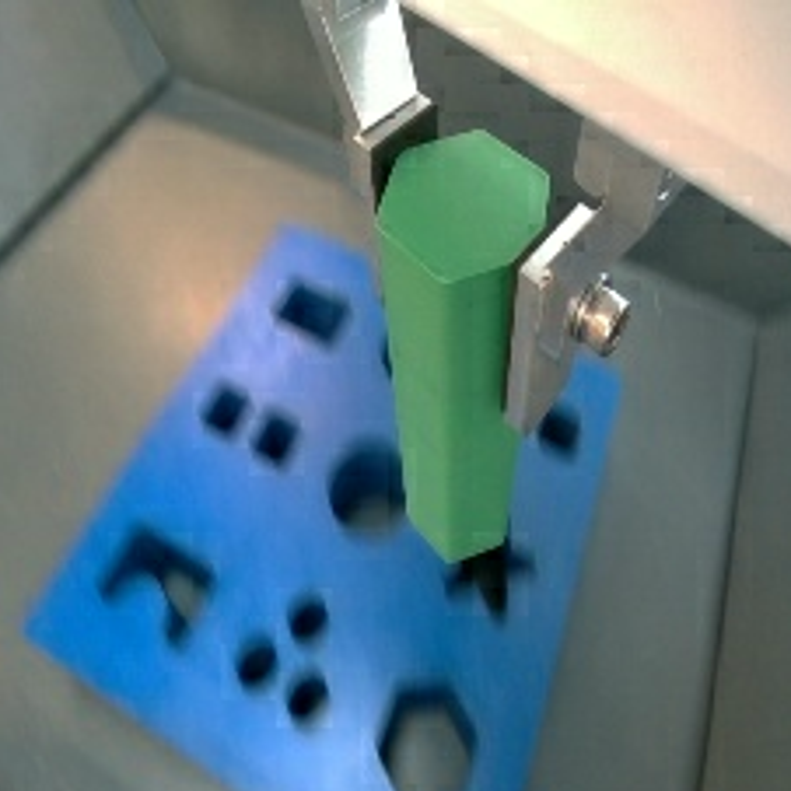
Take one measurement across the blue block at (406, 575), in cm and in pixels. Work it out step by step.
Physical size ≈ 22.4 cm
Edges: (159, 419), (552, 668)
Apparent size = sqrt((552 - 159)^2 + (668 - 419)^2) = 465 px
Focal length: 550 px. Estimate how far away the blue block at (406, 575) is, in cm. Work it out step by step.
Depth = focal length * physical size / apparent size = 550 * 22.4 / 465 = 26.5 cm
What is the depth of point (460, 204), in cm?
11.7
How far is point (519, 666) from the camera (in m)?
0.247
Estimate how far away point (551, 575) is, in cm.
26.4
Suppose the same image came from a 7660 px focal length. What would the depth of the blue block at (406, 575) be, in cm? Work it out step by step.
Depth = focal length * physical size / apparent size = 7660 * 22.4 / 465 = 369.0 cm
